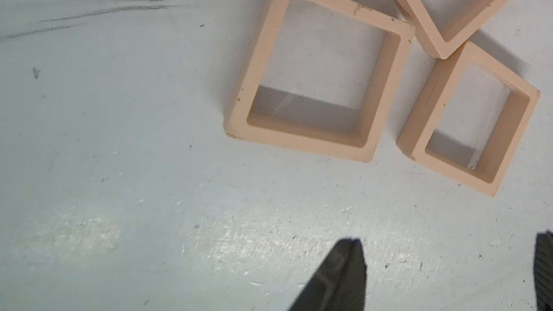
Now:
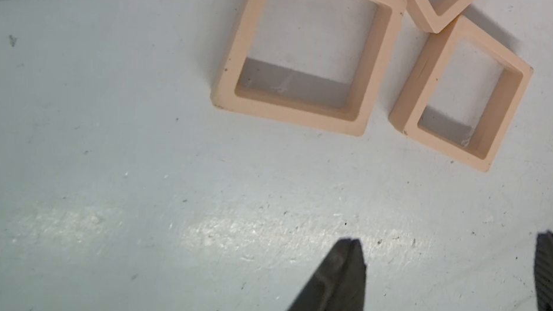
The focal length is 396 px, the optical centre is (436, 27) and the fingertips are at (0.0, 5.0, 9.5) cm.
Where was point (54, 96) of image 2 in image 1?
[73, 126]
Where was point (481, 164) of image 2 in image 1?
[488, 188]
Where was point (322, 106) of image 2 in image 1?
[332, 132]
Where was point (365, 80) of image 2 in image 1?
[374, 107]
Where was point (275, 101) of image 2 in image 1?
[286, 129]
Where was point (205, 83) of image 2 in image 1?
[218, 111]
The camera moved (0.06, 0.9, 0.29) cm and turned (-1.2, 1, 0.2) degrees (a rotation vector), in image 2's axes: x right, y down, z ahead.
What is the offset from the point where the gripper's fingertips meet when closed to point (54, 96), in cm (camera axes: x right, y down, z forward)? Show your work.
Same point in image 1: (73, 126)
Lens distortion: small, but non-square pixels can throw off triangulation
Estimated depth ≈ 15.0 cm
Right of the camera ≈ -14.6 cm
Down from the camera ≈ 2.4 cm
Offset = (right, down, depth) - fingertips = (-14.6, 2.4, 15.0) - (0.0, 5.0, 9.5) = (-14.6, -2.6, 5.5) cm
If I closed now, would that point be between the fingertips? no
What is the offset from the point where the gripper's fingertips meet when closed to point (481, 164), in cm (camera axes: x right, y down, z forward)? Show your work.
Same point in image 1: (488, 188)
Lens distortion: small, but non-square pixels can throw off triangulation
Estimated depth ≈ 24.8 cm
Right of the camera ≈ 2.8 cm
Down from the camera ≈ 8.0 cm
Offset = (right, down, depth) - fingertips = (2.8, 8.0, 24.8) - (0.0, 5.0, 9.5) = (2.8, 3.0, 15.3) cm
If I closed now, would that point be between the fingertips? no
